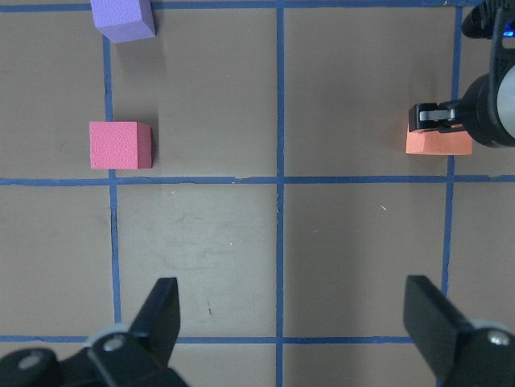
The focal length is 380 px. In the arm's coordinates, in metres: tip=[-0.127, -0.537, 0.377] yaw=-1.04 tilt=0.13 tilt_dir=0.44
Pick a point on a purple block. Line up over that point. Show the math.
Purple block: pixel (124, 20)
Spot straight below the gripper: (275, 198)
Gap right in the picture ≈ -0.179 m
Gap up in the picture ≈ 0.224 m
Picture right, in the arm's axes = (cos(yaw), sin(yaw)) = (cos(-1.04), sin(-1.04)) = (0.506, -0.862)
Picture up, in the arm's axes = (-sin(yaw), cos(yaw)) = (0.862, 0.506)
Move = gap right * picture right + gap up * picture up = -0.179 * (0.506, -0.862) + 0.224 * (0.862, 0.506) = (0.103, 0.268) m
New position = tip + move = (-0.127, -0.537) + (0.103, 0.268) = (-0.024, -0.269) m
Distance to move = sqrt(0.103^2 + 0.268^2) = 0.287 m
Lined up before the move (within 0.02 m)? 0.287 >= 0.02, so no
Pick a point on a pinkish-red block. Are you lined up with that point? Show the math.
Pinkish-red block: pixel (121, 145)
Spot straight below the gripper: (275, 198)
Gap right in the picture ≈ -0.193 m
Gap up in the picture ≈ 0.075 m
Picture right, in the arm's axes = (cos(yaw), sin(yaw)) = (cos(-1.04), sin(-1.04)) = (0.506, -0.862)
Picture up, in the arm's axes = (-sin(yaw), cos(yaw)) = (0.862, 0.506)
Move = gap right * picture right + gap up * picture up = -0.193 * (0.506, -0.862) + 0.075 * (0.862, 0.506) = (-0.033, 0.204) m
New position = tip + move = (-0.127, -0.537) + (-0.033, 0.204) = (-0.160, -0.333) m
Distance to move = sqrt((-0.033)^2 + 0.204^2) = 0.207 m
Lined up (within 0.02 m)? 0.207 >= 0.02, so no
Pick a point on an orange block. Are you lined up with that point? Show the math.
Orange block: pixel (430, 143)
Spot straight below the gripper: (275, 198)
Gap right in the picture ≈ 0.190 m
Gap up in the picture ≈ 0.071 m
Picture right, in the arm's axes = (cos(yaw), sin(yaw)) = (cos(-1.04), sin(-1.04)) = (0.506, -0.862)
Picture up, in the arm's axes = (-sin(yaw), cos(yaw)) = (0.862, 0.506)
Move = gap right * picture right + gap up * picture up = 0.190 * (0.506, -0.862) + 0.071 * (0.862, 0.506) = (0.157, -0.128) m
New position = tip + move = (-0.127, -0.537) + (0.157, -0.128) = (0.030, -0.665) m
Distance to move = sqrt(0.157^2 + (-0.128)^2) = 0.203 m
Lined up (within 0.02 m)? 0.203 >= 0.02, so no
